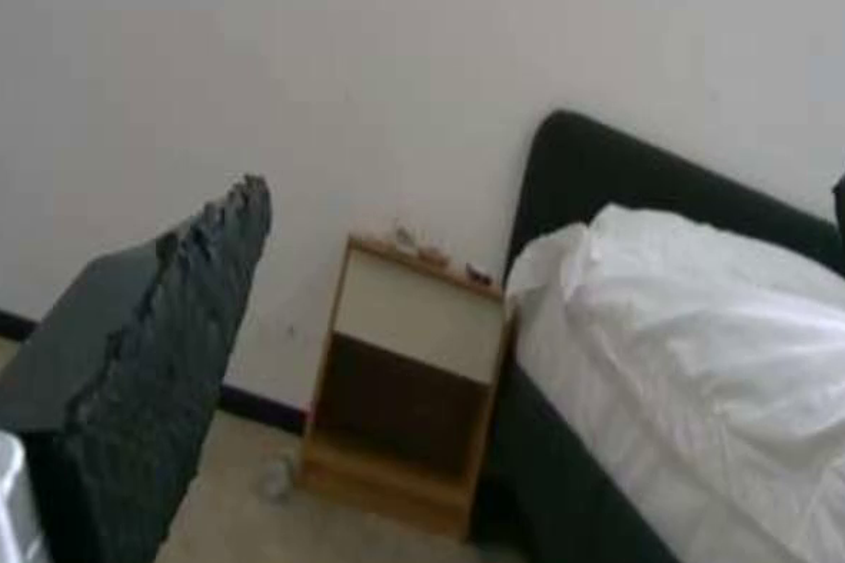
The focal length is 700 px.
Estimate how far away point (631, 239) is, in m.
1.502
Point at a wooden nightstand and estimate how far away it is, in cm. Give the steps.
Location: (415, 345)
Opposite edges: (320, 367), (491, 405)
Size in the image = sqrt((491 - 320)^2 + (405 - 367)^2) = 175 px
Physical size: about 39.1 cm
Depth = focal length * physical size / size in the image = 700 * 39.1 / 175 = 156.4 cm
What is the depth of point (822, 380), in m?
0.597
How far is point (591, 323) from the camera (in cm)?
109.1
